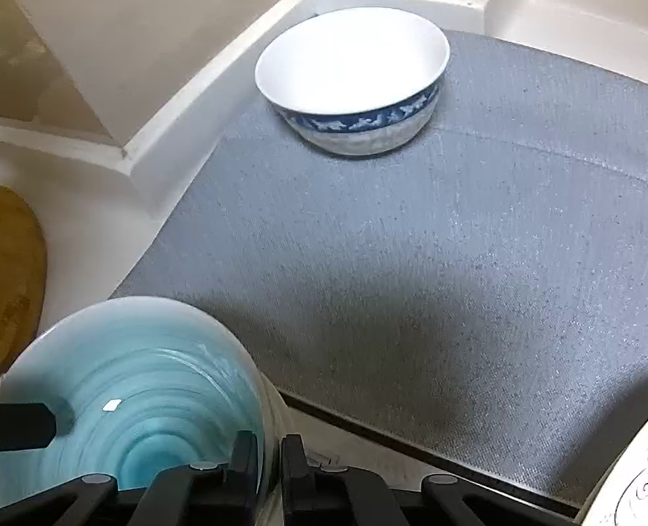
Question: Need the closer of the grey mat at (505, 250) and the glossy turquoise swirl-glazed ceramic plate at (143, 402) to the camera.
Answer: glossy turquoise swirl-glazed ceramic plate

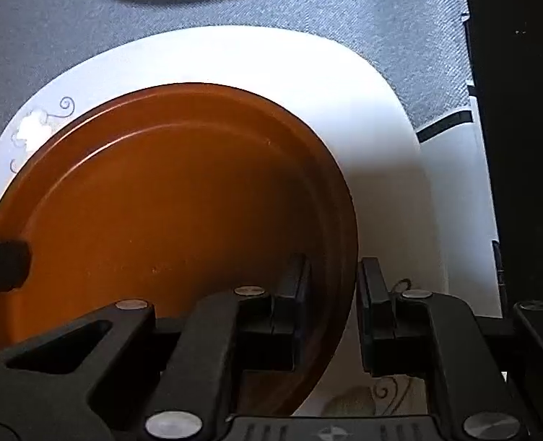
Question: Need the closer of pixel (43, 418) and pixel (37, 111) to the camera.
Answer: pixel (43, 418)

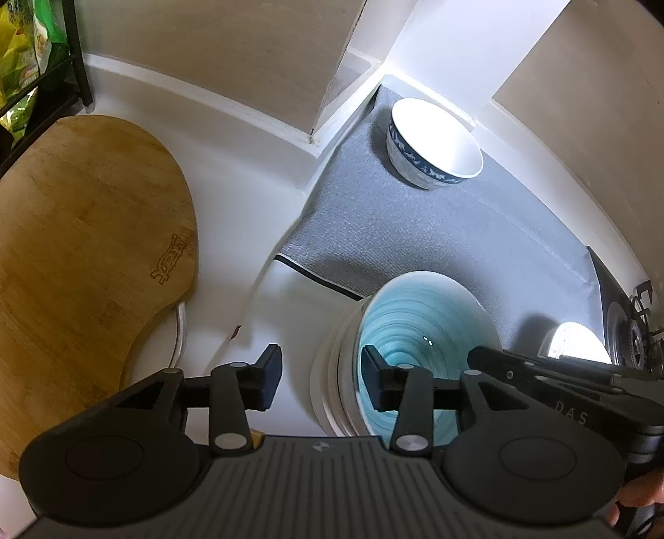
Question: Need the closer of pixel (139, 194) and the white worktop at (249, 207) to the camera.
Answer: pixel (139, 194)

